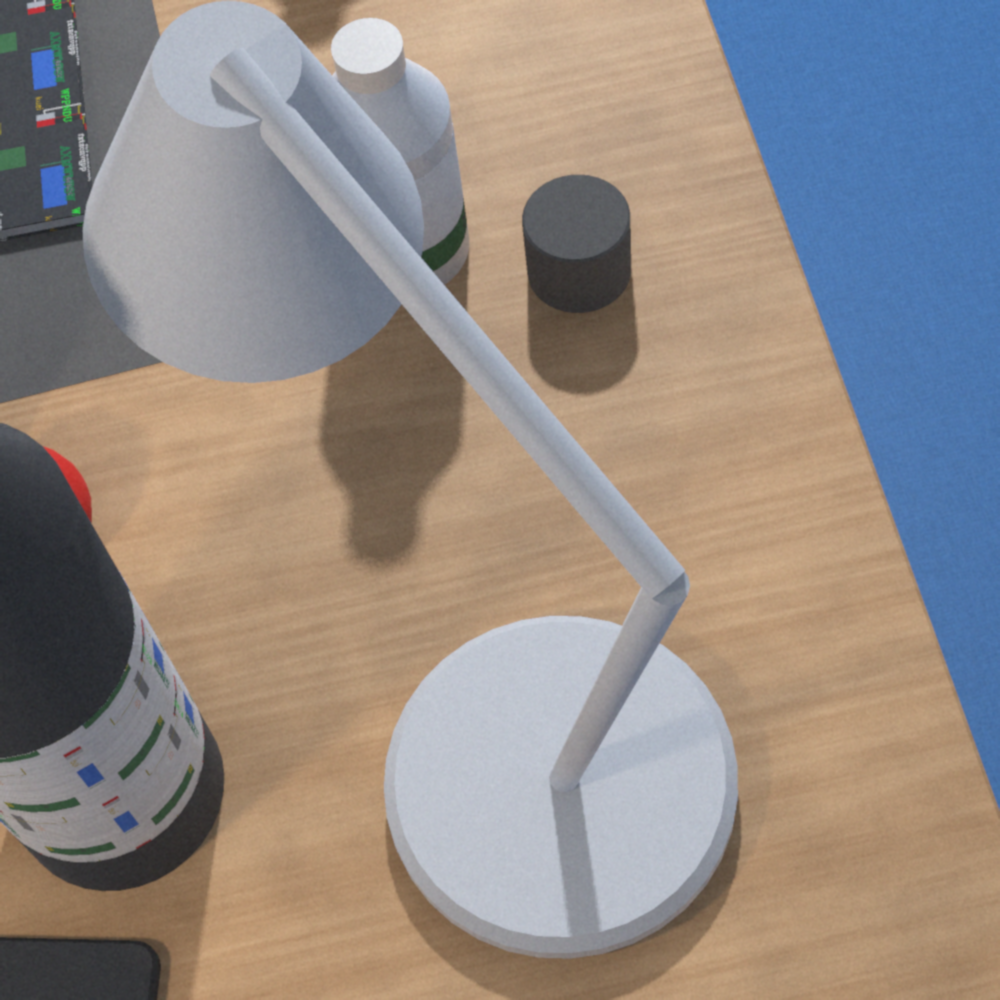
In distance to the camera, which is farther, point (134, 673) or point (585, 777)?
point (585, 777)

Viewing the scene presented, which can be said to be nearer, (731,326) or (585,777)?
(585,777)

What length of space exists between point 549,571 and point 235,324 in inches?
11.82

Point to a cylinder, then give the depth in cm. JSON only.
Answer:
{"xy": [577, 243], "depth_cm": 85.3}

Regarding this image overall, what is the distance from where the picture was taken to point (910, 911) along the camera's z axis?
29.26 inches

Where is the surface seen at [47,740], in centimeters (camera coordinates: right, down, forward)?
(-15.1, 8.0, 63.1)

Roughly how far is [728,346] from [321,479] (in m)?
0.197

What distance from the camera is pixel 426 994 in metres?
0.742

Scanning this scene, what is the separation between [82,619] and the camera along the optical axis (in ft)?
1.974

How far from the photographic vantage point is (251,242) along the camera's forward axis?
530 mm

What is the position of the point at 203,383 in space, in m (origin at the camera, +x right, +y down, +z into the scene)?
(-0.139, -0.055, 0.884)

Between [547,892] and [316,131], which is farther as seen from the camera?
[547,892]

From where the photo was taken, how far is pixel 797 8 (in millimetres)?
2116

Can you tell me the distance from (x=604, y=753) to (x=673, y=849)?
0.159ft

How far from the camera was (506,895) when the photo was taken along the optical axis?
740mm

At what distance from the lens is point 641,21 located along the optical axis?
0.968m

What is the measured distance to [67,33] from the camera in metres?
0.980

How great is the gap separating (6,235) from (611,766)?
0.410 meters
